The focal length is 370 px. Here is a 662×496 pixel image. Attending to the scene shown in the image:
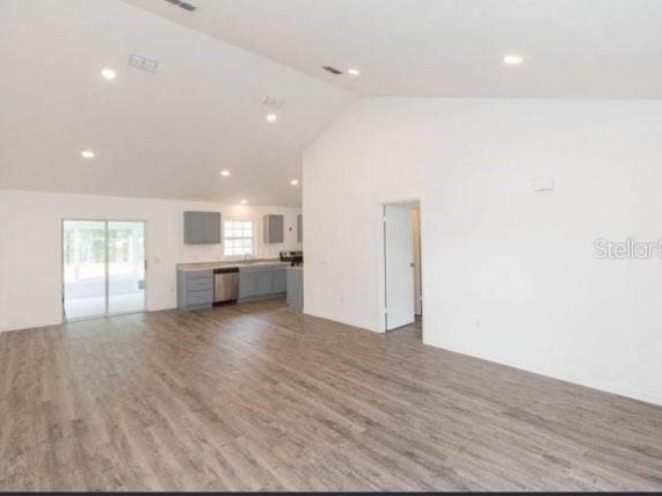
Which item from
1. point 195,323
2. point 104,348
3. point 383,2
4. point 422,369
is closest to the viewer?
point 383,2

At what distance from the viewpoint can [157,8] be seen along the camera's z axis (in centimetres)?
328

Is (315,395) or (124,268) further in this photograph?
(124,268)

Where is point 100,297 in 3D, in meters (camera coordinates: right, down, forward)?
(-4.60, 0.98, 7.42)

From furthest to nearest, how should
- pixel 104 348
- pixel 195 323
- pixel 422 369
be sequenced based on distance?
pixel 195 323
pixel 104 348
pixel 422 369

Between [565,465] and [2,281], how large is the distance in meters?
7.82

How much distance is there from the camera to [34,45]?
11.6ft

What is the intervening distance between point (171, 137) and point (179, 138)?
0.12 metres

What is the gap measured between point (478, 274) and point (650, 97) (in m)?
2.22

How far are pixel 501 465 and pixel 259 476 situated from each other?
5.01 ft

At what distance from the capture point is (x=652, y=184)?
3130 mm

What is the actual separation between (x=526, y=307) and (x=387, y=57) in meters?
2.90

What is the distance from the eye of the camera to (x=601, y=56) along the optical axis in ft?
8.03

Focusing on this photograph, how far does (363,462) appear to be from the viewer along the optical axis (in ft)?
7.89

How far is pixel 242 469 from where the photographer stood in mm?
2337

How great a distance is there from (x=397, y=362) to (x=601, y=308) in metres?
2.09

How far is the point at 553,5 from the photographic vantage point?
6.45ft

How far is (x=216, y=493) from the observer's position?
2.12 metres

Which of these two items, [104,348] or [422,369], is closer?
[422,369]

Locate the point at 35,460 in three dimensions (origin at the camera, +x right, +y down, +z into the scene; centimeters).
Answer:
(-194, 140, 245)

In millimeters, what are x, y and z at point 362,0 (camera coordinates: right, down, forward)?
(199, -1573, 2356)

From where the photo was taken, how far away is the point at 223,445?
2603mm

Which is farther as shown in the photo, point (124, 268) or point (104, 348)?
point (124, 268)
